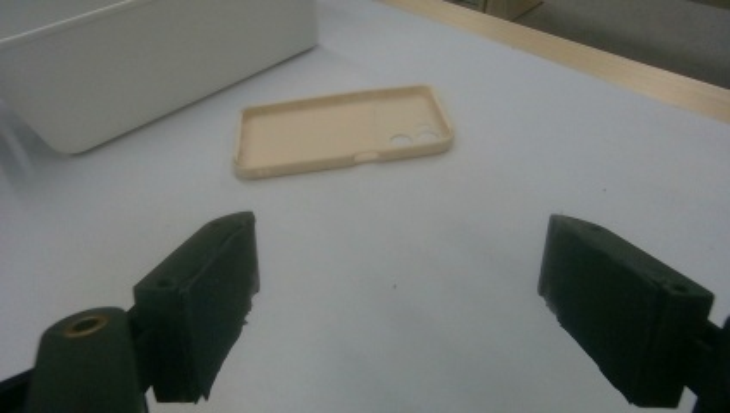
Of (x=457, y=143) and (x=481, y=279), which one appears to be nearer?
(x=481, y=279)

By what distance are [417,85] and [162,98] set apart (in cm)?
21.7

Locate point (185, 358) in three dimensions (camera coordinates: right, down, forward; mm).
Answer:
(-32, 27, 66)

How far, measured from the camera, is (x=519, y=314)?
0.197m

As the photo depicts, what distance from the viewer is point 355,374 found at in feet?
0.602

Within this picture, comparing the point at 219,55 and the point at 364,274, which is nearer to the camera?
the point at 364,274

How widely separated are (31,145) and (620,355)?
0.413 meters

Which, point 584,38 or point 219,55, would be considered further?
point 584,38

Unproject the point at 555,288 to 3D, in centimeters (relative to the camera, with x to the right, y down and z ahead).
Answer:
(4.7, 2.0, 9.2)

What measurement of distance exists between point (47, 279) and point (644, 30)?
2233 mm

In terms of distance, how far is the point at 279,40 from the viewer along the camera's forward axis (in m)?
0.358

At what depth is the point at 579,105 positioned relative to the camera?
301 millimetres

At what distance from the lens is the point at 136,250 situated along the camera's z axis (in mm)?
238

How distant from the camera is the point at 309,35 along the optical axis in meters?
0.377

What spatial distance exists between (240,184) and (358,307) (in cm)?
13.0

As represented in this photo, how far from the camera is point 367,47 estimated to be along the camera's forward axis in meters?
0.385

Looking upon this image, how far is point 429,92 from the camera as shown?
32.1 cm
